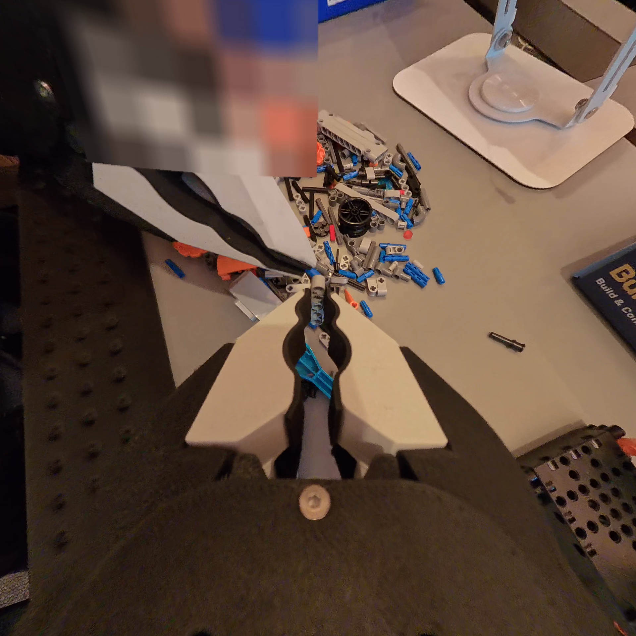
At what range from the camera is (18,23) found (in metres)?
0.080

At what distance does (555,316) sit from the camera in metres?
0.218

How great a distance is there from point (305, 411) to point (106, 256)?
8.42 inches

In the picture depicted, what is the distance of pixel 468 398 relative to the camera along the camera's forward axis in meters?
0.199

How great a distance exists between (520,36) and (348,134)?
11.91 inches

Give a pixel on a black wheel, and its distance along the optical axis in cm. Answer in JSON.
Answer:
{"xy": [354, 215], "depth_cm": 23.9}

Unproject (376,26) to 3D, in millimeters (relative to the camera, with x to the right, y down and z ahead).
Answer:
(81, -402, 367)

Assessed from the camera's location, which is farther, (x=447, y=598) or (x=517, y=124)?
(x=517, y=124)

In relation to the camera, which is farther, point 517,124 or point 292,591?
point 517,124

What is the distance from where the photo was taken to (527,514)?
0.169 feet

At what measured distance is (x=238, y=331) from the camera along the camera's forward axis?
22.4 cm

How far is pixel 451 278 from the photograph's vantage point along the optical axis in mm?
234

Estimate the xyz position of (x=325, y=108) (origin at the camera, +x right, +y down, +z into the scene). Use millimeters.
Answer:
(9, -247, 315)

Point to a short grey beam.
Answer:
[317,302]

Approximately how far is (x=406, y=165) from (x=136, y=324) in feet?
0.957

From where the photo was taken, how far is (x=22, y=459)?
188 millimetres

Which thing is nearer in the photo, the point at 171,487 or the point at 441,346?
the point at 171,487

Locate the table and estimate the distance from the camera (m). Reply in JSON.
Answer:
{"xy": [447, 361], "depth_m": 0.209}

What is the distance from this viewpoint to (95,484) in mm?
170

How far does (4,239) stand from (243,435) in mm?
347
